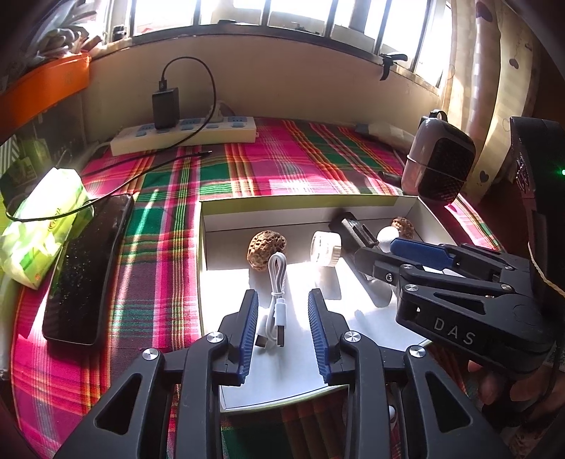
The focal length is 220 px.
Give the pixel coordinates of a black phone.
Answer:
[88, 268]

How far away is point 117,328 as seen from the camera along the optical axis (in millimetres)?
115

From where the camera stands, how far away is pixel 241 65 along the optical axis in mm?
328

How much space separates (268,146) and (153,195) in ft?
0.65

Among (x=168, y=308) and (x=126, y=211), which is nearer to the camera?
(x=168, y=308)

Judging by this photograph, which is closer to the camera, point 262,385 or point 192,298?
point 262,385

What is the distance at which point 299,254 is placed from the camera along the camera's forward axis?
18.4 cm

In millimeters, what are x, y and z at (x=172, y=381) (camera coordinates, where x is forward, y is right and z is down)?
(62, -42, 54)

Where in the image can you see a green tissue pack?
[42,225]

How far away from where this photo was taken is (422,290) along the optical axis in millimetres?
80

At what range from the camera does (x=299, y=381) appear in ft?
0.38

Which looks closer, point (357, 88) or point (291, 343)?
point (291, 343)

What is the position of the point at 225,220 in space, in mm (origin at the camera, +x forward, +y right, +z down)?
(180, -48, -17)

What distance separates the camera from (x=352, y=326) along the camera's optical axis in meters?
0.15

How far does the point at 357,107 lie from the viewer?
0.45 meters

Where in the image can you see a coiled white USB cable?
(278, 300)

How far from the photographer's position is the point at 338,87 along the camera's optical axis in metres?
0.41

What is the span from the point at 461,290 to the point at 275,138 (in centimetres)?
35.9

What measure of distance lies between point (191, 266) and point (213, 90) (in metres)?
0.38

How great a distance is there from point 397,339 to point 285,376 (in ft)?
0.30
